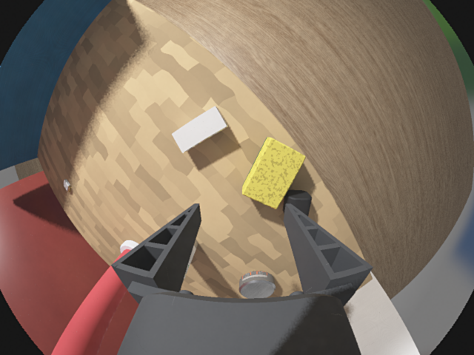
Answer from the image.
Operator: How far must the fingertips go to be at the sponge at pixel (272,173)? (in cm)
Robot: roughly 11.9cm
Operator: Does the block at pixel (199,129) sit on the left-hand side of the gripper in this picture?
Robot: Yes.
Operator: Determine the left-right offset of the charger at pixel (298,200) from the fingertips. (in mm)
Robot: Around 86mm right.
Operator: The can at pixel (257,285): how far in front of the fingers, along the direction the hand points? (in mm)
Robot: 103mm or so.
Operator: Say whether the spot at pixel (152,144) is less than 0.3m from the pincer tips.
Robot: Yes.
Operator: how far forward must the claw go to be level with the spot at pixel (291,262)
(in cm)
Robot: About 13.8cm, forward only.
